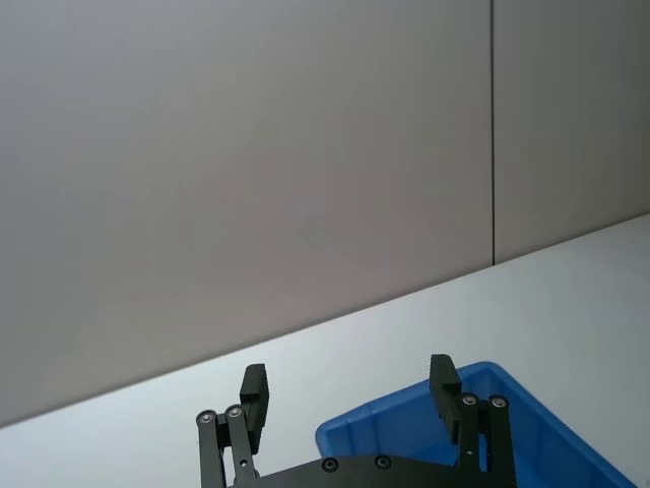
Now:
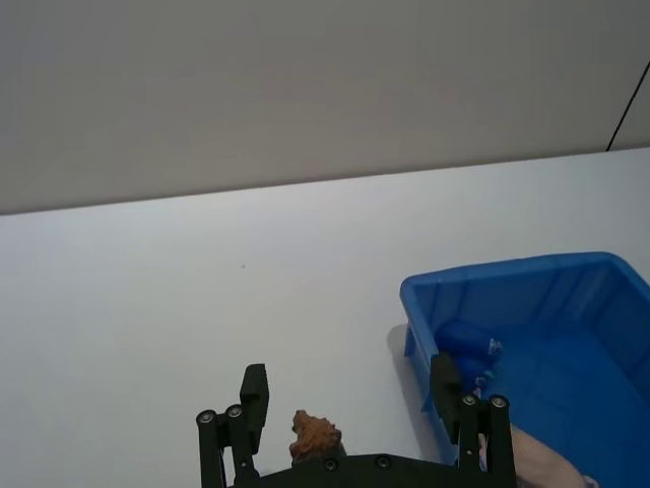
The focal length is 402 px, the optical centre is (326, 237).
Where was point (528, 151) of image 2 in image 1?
[430, 279]
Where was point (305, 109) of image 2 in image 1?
[227, 288]
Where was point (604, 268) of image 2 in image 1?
[487, 376]
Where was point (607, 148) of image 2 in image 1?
[493, 263]
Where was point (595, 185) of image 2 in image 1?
[488, 296]
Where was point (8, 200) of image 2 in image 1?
out of view
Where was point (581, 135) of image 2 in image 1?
[467, 257]
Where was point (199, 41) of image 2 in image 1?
[127, 254]
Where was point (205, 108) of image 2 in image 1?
[138, 305]
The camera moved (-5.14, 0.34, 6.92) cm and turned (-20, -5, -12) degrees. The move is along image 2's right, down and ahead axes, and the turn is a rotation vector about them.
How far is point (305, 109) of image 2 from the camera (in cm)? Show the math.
Same point in image 1: (227, 288)
Lens distortion: small
Without the rotation = (227, 288) rotated by (20, 5, 12) degrees = (268, 129)
Parallax in x = 268 - 305 = -37 px
Pixels from centre = 268 - 326 = -58 px
Depth = (focal length * move right - pixels from centre * move ahead) / parallax = (402 * (-5.14) - (-58) * 6.92) / (-37) = (-2066.28 - (-401.36)) / (-37) = -1664.92 / (-37) = 45.0 cm
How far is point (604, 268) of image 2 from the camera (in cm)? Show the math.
Same point in image 1: (487, 376)
Lens distortion: small
Without the rotation = (487, 376) rotated by (20, 5, 12) degrees = (499, 266)
Parallax in x = 499 - 604 = -105 px
Pixels from centre = 499 - 326 = 173 px
Depth = (focal length * move right - pixels from centre * move ahead) / parallax = (402 * (-5.14) - 173 * 6.92) / (-105) = (-2066.28 - 1197.16) / (-105) = -3263.44 / (-105) = 31.1 cm
